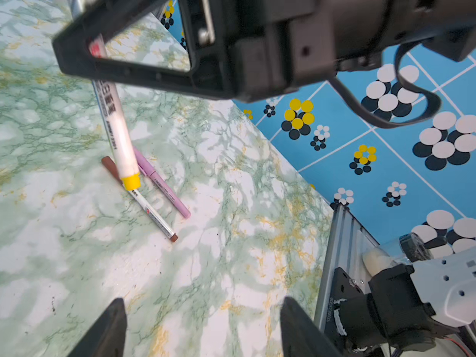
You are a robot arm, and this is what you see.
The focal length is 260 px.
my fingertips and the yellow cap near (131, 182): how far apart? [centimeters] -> 6.7
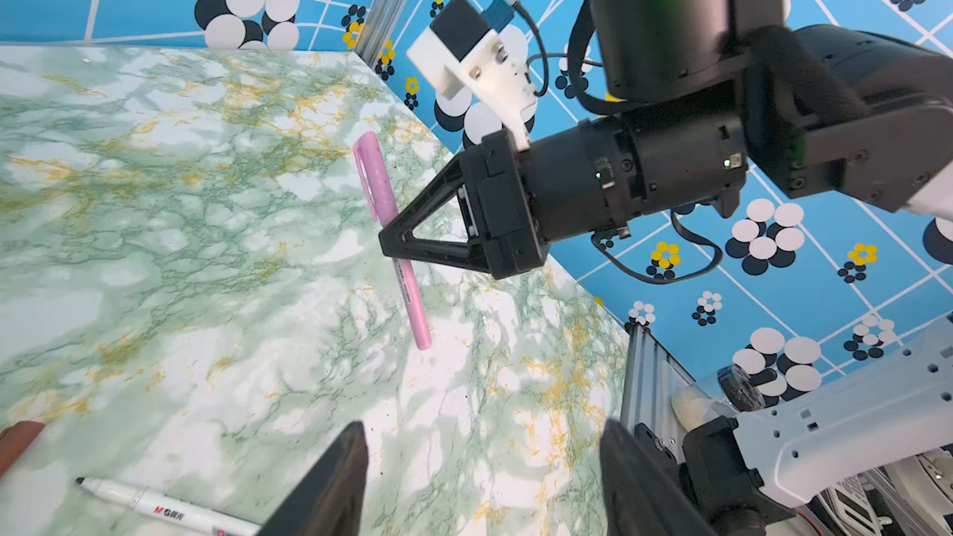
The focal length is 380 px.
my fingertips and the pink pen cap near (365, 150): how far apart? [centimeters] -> 18.6
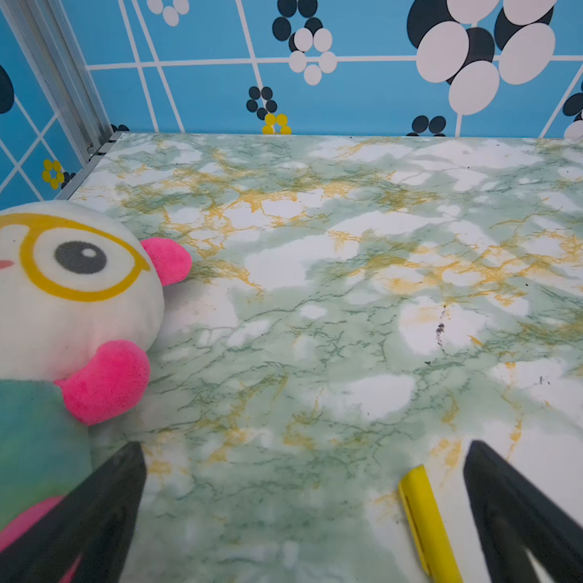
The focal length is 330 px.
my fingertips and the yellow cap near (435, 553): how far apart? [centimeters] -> 9.3
